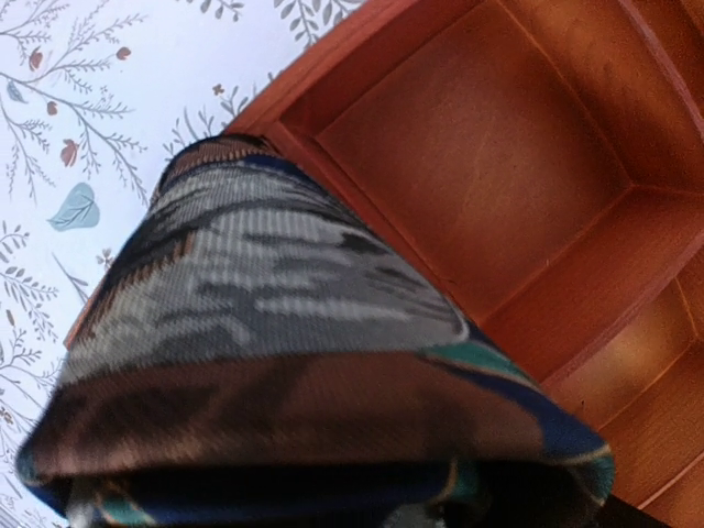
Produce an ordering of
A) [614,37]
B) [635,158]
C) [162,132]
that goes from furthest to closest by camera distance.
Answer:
[162,132]
[635,158]
[614,37]

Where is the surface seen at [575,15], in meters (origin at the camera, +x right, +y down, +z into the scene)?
(0.059, -0.065, 0.073)

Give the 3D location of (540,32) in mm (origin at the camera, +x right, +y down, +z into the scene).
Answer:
(58, -72, 92)

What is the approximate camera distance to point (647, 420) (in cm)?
12.5

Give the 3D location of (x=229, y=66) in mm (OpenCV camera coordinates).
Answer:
(-42, -66, 111)

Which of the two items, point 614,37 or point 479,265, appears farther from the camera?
point 479,265

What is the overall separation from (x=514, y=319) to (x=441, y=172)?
5.3 centimetres

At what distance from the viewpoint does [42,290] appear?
0.14 meters

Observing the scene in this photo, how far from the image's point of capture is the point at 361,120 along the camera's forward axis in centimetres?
11.2

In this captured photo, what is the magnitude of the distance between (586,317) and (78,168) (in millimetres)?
187

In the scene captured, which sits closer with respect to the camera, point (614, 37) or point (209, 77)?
point (614, 37)

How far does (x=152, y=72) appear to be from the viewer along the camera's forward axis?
11.2 centimetres

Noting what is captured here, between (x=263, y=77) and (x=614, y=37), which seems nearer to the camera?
(x=614, y=37)

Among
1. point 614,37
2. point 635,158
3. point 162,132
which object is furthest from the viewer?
point 162,132

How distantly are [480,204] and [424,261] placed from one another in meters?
0.03

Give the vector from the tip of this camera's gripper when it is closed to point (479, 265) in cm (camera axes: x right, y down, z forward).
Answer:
(4.0, -5.1, 2.6)

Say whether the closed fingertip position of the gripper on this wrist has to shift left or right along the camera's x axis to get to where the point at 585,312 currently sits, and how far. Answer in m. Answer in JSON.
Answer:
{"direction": "right", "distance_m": 0.062}

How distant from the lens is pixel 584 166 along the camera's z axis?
0.11 metres

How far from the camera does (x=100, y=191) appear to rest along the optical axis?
124 millimetres

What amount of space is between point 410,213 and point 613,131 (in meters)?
0.07

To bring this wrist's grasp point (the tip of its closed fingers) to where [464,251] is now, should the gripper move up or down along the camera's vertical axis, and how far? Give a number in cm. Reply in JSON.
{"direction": "up", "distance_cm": 5.6}

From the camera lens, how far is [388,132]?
0.11 m

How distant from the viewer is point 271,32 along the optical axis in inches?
4.23

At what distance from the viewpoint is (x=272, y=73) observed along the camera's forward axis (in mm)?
111

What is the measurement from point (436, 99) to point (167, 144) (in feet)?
0.31

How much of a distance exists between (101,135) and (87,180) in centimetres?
1.9

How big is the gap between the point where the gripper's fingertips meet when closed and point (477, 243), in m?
0.07
